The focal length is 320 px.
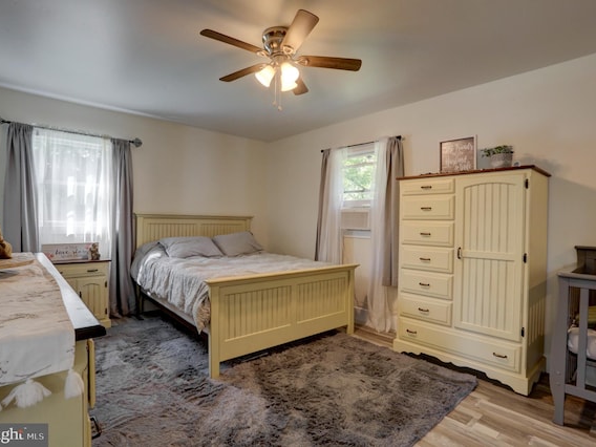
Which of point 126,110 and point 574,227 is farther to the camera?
point 126,110

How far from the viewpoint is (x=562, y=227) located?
2.44 m

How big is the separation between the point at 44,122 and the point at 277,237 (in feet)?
10.4

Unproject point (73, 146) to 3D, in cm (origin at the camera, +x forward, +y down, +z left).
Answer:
(371, -86, 250)

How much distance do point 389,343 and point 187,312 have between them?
194cm

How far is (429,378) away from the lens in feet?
7.90

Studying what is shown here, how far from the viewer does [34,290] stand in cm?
119

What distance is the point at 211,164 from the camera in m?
4.73

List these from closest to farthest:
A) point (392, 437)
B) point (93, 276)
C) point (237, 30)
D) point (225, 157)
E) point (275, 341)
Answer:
point (392, 437), point (237, 30), point (275, 341), point (93, 276), point (225, 157)

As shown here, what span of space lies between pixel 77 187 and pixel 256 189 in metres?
2.36

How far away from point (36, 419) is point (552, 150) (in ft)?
11.0

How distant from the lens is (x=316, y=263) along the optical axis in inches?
135

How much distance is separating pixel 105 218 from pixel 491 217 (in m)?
4.04

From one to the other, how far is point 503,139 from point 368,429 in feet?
8.38

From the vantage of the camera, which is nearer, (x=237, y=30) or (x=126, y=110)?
(x=237, y=30)

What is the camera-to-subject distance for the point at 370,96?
10.6ft

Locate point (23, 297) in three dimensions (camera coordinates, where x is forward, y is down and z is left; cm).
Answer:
(108, 24, 89)

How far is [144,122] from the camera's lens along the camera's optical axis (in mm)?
4163

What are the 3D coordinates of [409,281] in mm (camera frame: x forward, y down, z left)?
(2868, 526, -1014)

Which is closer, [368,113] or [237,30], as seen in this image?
[237,30]

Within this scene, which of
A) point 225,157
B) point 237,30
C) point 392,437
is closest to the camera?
point 392,437

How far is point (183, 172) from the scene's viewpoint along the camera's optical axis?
14.7 ft

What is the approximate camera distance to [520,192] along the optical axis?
2219 millimetres
